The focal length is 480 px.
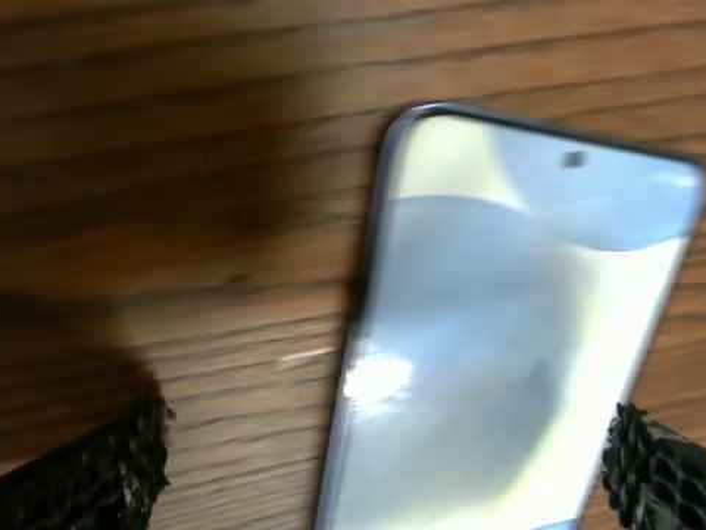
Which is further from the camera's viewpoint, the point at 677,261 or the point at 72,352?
the point at 677,261

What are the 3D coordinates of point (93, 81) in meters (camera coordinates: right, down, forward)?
(-0.040, -0.028, 0.077)

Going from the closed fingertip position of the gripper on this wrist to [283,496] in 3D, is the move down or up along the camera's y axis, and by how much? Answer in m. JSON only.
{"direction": "down", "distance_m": 0.021}

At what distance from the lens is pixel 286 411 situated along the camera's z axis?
0.348 ft

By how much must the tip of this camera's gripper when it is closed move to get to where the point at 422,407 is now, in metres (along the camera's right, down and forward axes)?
(0.010, 0.000, 0.018)

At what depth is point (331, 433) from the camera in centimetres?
11.1

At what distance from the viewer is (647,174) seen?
0.336ft

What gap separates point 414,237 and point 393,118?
0.023 meters

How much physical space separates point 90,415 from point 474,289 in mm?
81

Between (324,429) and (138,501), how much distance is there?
0.039 meters

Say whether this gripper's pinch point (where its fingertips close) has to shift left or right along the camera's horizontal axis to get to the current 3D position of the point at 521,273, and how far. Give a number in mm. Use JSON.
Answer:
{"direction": "right", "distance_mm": 31}

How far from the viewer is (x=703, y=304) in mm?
124

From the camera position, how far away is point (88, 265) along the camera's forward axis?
0.283ft

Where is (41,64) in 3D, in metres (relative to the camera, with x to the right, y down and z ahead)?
(-0.047, -0.030, 0.075)

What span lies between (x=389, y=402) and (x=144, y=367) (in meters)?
0.052

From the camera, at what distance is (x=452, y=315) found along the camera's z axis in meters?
0.104

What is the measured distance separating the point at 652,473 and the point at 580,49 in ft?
0.264

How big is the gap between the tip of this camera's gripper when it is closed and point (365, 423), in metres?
0.016

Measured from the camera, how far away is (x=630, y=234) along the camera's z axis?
0.351 ft

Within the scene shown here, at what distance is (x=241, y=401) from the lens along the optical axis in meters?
0.103

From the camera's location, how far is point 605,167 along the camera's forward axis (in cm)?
9.9

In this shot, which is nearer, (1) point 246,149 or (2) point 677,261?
(1) point 246,149

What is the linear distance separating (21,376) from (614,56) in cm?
13.0

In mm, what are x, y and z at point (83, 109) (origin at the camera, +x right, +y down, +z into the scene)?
(-42, -24, 78)

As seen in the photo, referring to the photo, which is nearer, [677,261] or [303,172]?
[303,172]
